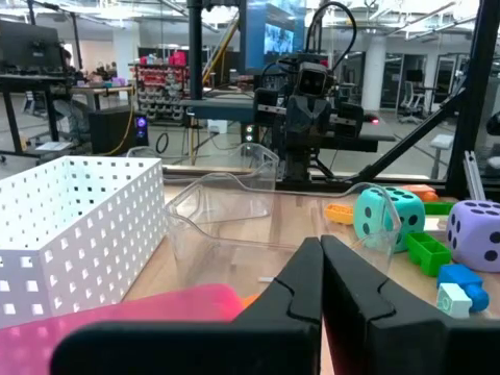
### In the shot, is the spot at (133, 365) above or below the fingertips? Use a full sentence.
The spot at (133, 365) appears below the fingertips in the shot.

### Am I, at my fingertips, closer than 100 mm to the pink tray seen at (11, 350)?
No

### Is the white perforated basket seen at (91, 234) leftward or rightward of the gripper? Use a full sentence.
Compared with the jaws, the white perforated basket seen at (91, 234) is off to the left.

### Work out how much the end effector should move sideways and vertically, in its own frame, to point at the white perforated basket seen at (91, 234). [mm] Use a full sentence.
To center the white perforated basket seen at (91, 234) on the tool axis, the gripper moves 194 mm to the left and 88 mm down.

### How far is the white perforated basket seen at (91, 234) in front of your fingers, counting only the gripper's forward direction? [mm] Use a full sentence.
The along-axis distance from the fingertips to the white perforated basket seen at (91, 234) works out to 180 mm.

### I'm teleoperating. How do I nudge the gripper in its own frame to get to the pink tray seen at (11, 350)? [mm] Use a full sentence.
The fingertips will meet the pink tray seen at (11, 350) after a gripper-frame move of 212 mm to the left, 136 mm down and 91 mm forward.

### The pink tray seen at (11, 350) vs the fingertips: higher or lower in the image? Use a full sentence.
In the image, the pink tray seen at (11, 350) appears lower than the fingertips.

